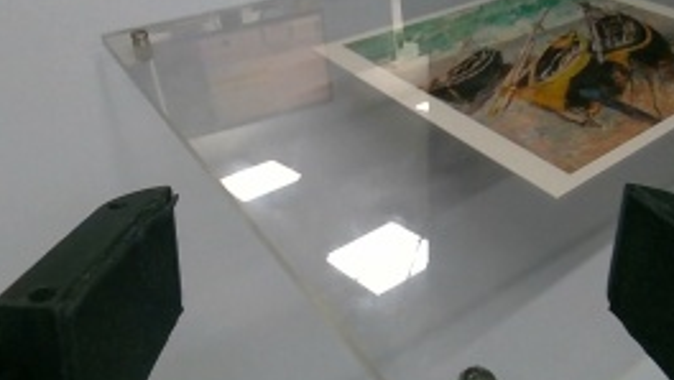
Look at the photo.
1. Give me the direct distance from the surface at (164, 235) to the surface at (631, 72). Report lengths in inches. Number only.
8.3
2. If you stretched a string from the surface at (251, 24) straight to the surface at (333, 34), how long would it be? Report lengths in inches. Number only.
1.7
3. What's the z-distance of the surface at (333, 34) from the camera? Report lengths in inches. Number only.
11.6
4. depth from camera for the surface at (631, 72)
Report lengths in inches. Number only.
8.9
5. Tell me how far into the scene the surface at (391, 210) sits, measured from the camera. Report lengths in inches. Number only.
8.8
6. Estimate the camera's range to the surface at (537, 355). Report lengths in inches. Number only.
7.5
